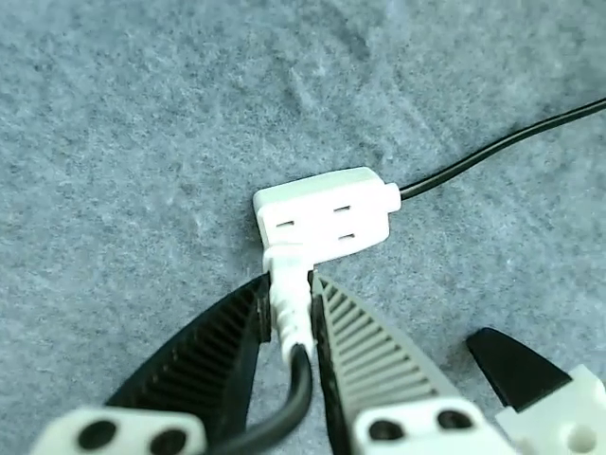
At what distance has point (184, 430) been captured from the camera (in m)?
0.073

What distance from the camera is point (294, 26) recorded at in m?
0.155

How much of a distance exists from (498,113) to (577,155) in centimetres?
4.8

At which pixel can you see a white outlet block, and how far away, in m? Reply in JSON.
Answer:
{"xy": [328, 214], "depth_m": 0.164}

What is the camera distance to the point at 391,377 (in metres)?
0.088

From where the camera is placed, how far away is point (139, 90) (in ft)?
0.510

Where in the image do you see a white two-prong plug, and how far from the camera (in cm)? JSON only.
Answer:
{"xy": [289, 318], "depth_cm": 11.8}

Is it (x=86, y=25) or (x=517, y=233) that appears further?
(x=517, y=233)

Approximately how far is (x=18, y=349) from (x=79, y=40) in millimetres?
133

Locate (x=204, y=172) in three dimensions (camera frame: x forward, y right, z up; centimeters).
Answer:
(17.2, -3.9, 2.3)

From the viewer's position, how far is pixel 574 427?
16.3cm

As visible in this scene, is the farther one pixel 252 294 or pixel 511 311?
pixel 511 311

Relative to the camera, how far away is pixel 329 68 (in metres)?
0.163

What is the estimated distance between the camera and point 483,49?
0.552 feet

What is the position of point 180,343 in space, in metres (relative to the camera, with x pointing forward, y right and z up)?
(0.099, -0.028, -0.026)

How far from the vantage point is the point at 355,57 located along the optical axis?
16.2 cm

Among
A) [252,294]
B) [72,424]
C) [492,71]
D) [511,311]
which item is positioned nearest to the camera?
[72,424]

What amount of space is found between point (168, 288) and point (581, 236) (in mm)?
202

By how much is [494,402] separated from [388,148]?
0.171m
